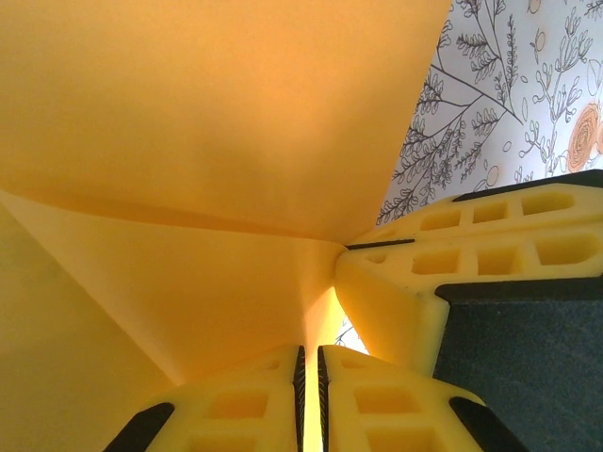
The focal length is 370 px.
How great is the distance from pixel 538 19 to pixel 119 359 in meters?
0.177

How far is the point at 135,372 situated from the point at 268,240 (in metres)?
0.041

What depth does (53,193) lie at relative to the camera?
0.060 meters

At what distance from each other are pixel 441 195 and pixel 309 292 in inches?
2.52

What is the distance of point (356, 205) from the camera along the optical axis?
0.348 ft

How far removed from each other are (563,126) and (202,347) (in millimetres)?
197

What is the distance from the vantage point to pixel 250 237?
86 millimetres

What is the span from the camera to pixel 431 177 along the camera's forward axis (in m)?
0.125

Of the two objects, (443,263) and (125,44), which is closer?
(125,44)

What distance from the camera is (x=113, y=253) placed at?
0.069 metres

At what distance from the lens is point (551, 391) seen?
0.211ft

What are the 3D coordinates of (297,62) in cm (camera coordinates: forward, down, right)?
(8.1, -3.7, -0.2)

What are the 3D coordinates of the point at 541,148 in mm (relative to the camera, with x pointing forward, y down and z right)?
(173, -37, 113)

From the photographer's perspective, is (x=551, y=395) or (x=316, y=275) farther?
(x=316, y=275)

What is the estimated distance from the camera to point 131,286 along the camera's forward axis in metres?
0.073

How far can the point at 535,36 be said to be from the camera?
5.52 inches

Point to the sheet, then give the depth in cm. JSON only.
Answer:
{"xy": [207, 141], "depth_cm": 7.4}
